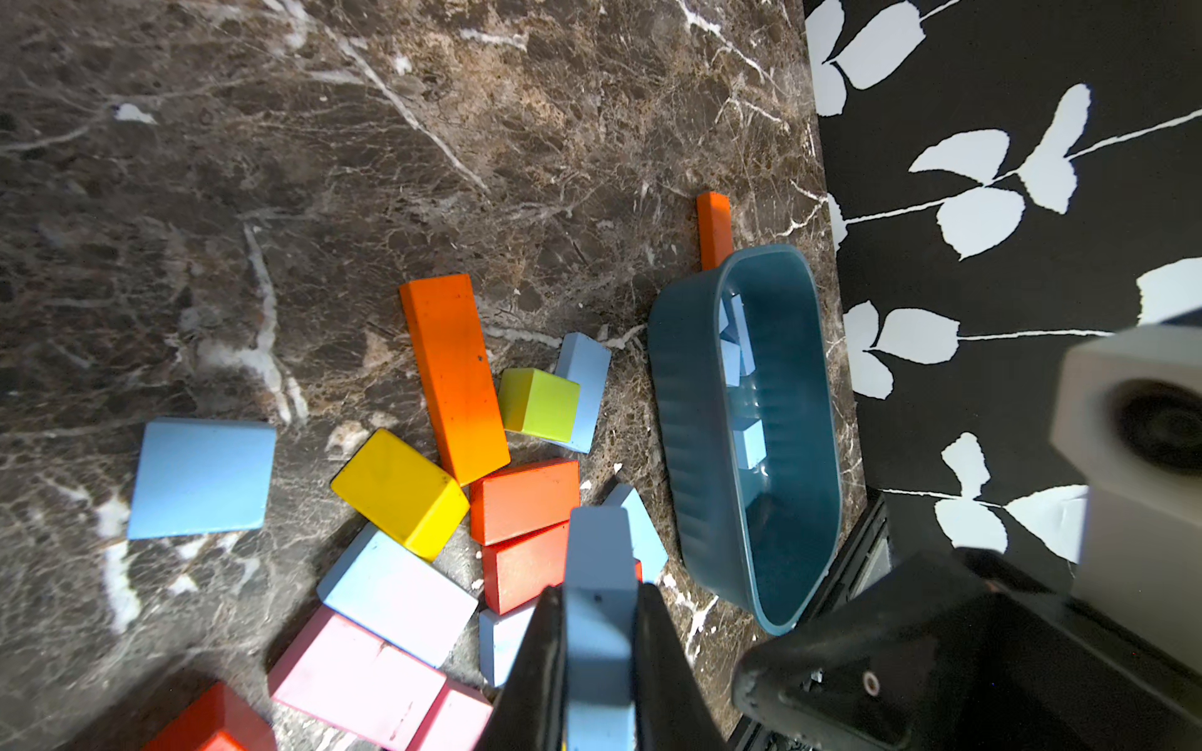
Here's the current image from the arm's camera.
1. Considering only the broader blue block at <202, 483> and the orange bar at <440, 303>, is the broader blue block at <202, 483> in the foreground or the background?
The foreground
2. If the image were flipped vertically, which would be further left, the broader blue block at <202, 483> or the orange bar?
The broader blue block
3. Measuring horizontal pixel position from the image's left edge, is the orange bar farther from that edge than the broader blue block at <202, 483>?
Yes
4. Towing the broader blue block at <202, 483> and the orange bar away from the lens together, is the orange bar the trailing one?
No
